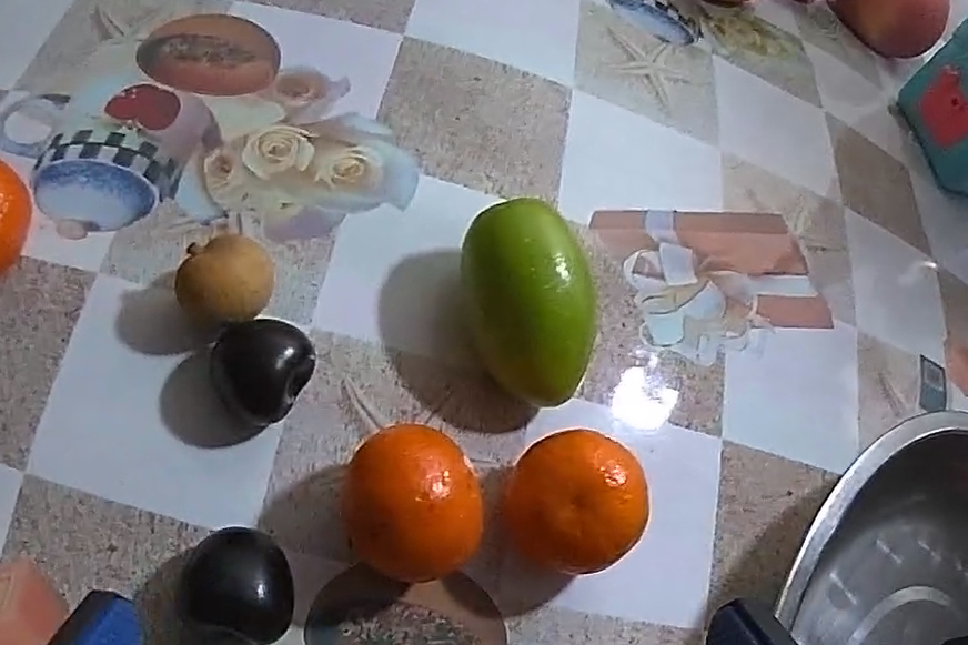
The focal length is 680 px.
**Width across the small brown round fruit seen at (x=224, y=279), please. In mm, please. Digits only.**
26

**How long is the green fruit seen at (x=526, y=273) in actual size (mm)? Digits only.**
57

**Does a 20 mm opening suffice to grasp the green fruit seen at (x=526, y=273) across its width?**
No.

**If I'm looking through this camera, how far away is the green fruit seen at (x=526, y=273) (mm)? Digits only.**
171

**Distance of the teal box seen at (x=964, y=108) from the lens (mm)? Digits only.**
253

